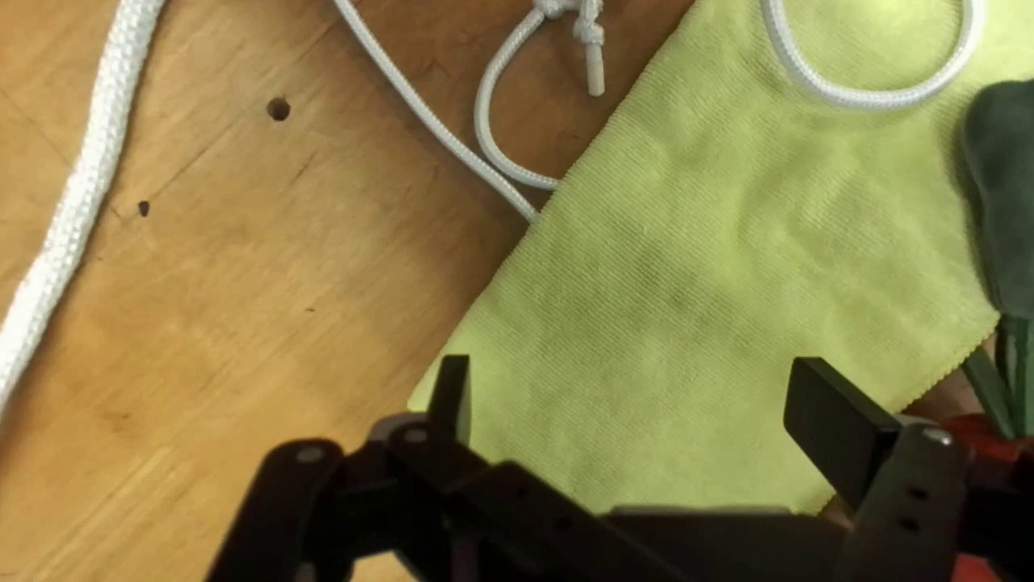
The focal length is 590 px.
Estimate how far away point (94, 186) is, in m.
0.242
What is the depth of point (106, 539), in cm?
25.3
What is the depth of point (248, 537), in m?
0.087
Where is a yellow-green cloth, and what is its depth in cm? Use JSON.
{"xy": [748, 241], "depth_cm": 23.6}
